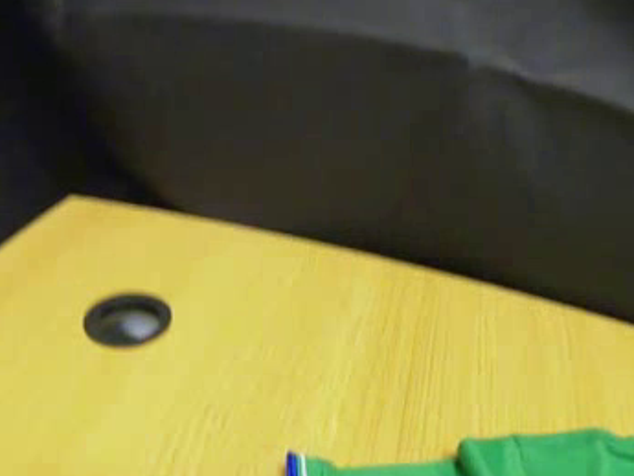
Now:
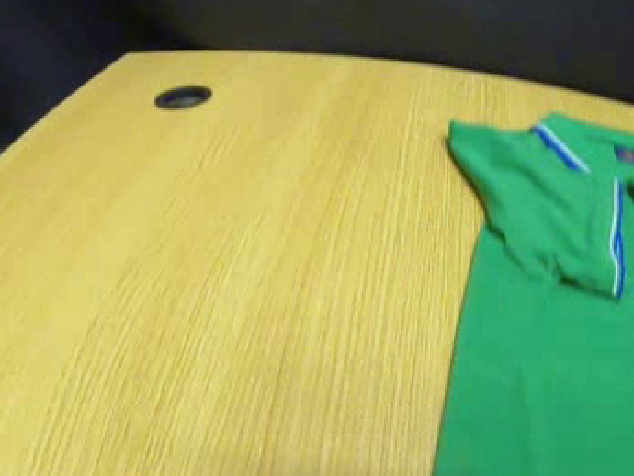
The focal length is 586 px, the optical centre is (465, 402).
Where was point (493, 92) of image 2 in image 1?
[577, 350]
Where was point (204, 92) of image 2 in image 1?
[161, 312]
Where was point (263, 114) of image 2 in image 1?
[252, 378]
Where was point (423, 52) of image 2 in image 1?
[482, 260]
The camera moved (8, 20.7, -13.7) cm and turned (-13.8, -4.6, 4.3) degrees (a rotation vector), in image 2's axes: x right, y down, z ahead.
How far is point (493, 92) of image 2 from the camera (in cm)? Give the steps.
In image 1: (577, 350)
Lens distortion: too large to triangulate
Depth ≈ 54.0 cm
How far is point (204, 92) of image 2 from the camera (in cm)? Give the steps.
In image 1: (161, 312)
Lens distortion: too large to triangulate
Depth ≈ 44.3 cm
